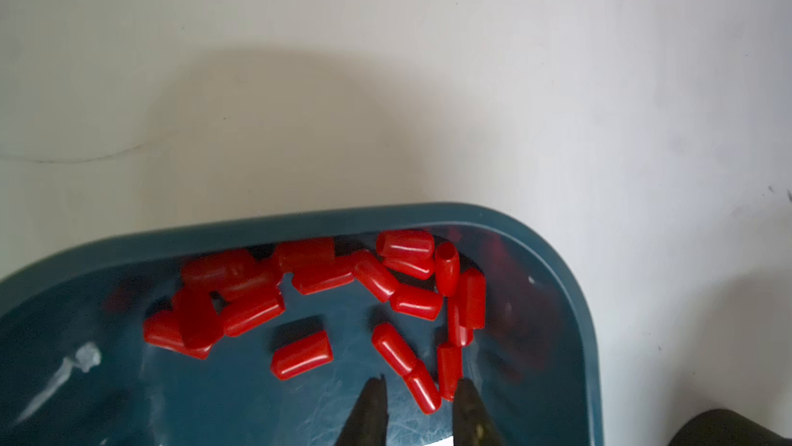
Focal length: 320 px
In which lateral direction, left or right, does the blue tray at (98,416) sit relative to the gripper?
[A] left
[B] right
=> A
